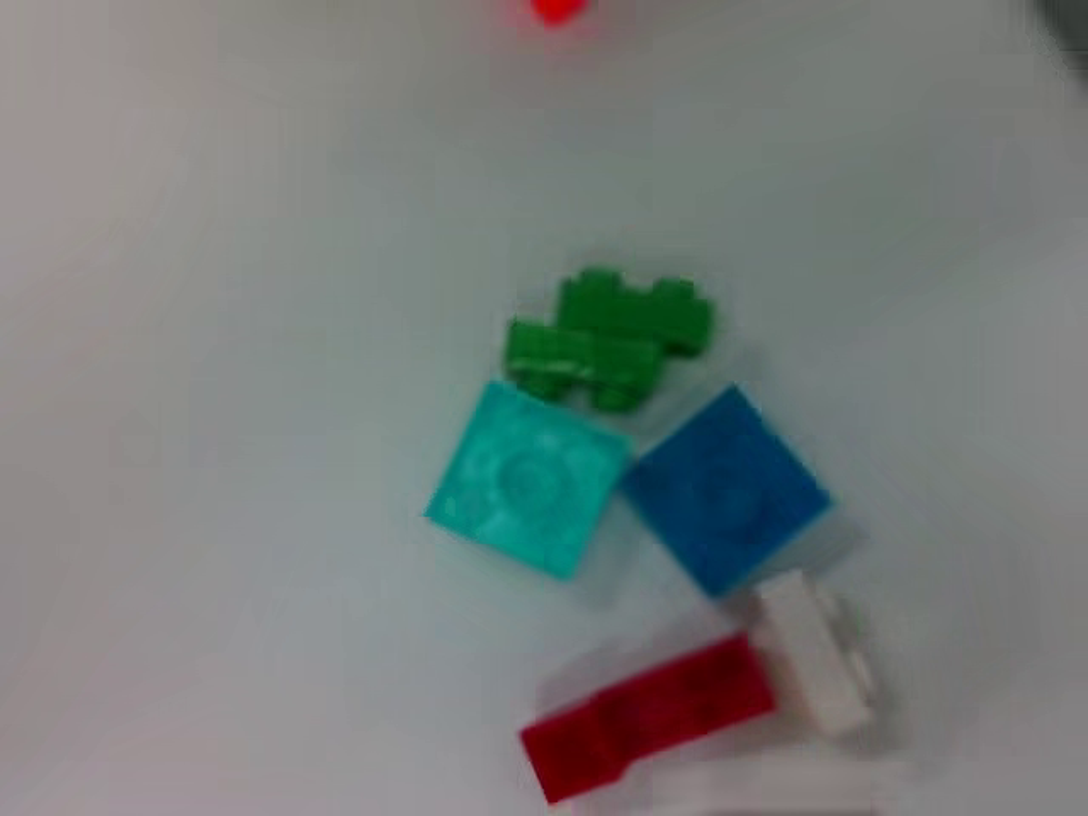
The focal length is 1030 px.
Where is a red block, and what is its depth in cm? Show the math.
Location: (716, 687)
Edge pixels: (534, 768), (760, 668)
Span in pixels = sqrt((760 - 534)^2 + (768 - 668)^2) = 247 px
Physical span ≈ 4.7 cm
Depth = focal length * physical span / span in pixels = 1030 * 4.7 / 247 = 19.6 cm
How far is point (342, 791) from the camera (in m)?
0.205
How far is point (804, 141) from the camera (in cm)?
22.2
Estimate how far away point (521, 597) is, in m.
0.210
